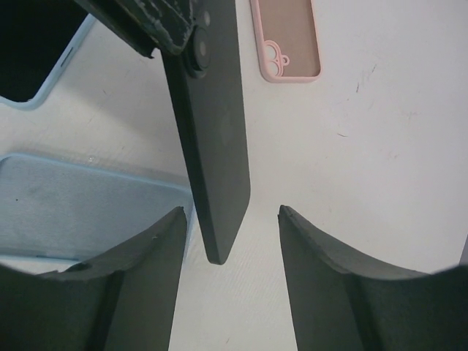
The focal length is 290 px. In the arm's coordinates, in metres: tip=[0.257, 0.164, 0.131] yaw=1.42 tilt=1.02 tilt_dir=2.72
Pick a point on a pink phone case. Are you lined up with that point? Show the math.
Pink phone case: at (288, 50)
Spot straight below the gripper: (228, 212)
Error right in the image ≈ 0.114 m
Error up in the image ≈ 0.170 m
Image right, in the arm's axes = (cos(yaw), sin(yaw)) = (cos(1.42), sin(1.42)) = (0.150, 0.989)
Image up, in the arm's axes = (-sin(yaw), cos(yaw)) = (-0.989, 0.150)
Move = error right * image right + error up * image up = 0.114 * (0.150, 0.989) + 0.170 * (-0.989, 0.150) = (-0.151, 0.138) m
Target = tip + move = (0.257, 0.164) + (-0.151, 0.138) = (0.106, 0.302) m
Length of the move = sqrt((-0.151)^2 + 0.138^2) = 0.205 m
Lined up (within 0.02 m)? 0.205 >= 0.02, so no
